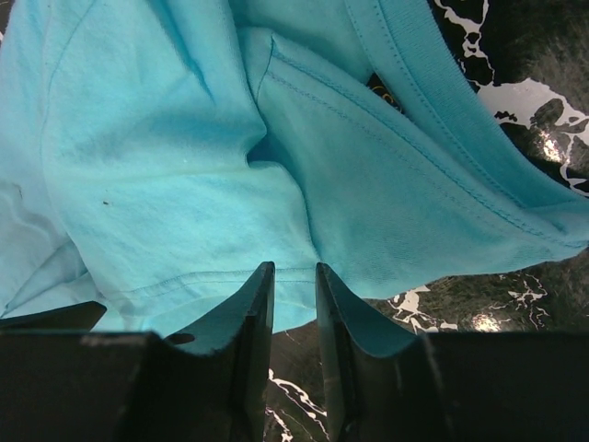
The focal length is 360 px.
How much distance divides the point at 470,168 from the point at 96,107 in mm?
158

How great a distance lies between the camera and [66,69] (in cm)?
15.0

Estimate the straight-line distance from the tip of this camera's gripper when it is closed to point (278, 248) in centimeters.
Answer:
2.5

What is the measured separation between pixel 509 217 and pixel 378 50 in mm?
66

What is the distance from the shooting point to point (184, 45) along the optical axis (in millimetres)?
131

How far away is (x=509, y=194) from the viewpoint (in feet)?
0.396

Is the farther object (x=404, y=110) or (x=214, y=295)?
(x=214, y=295)

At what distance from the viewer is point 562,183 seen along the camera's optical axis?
0.121 meters

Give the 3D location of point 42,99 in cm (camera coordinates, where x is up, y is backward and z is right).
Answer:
(5.8, -16.7, -11.9)

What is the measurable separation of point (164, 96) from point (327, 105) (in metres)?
0.068

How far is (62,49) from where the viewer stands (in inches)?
5.68

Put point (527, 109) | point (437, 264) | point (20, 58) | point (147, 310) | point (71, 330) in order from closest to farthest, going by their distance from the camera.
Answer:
point (527, 109) < point (437, 264) < point (20, 58) < point (147, 310) < point (71, 330)

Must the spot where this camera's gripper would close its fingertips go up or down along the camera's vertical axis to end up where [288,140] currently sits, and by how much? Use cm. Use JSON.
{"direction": "up", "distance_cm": 5.2}

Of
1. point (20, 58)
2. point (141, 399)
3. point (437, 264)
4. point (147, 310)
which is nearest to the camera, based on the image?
point (141, 399)

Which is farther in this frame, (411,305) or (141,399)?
(411,305)

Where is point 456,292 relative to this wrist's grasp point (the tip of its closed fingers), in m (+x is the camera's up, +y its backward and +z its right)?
(-0.011, -0.012, 0.073)

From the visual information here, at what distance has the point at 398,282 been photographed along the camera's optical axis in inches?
5.81

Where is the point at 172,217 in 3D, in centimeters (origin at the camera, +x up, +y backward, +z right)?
(0.4, -18.8, -6.6)

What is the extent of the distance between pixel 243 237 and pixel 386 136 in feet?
0.289

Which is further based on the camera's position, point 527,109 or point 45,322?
point 45,322

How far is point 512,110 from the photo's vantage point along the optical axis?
11.6cm

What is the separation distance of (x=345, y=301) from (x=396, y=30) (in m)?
0.085

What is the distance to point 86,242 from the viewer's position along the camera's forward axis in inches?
8.69

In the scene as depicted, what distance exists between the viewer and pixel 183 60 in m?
0.132

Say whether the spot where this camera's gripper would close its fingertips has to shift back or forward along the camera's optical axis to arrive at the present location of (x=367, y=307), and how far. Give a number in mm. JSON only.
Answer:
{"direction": "back", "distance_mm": 52}

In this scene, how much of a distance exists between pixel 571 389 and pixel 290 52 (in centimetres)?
12.0

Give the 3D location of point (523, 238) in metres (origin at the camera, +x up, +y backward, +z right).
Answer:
(-0.004, -0.111, 0.070)
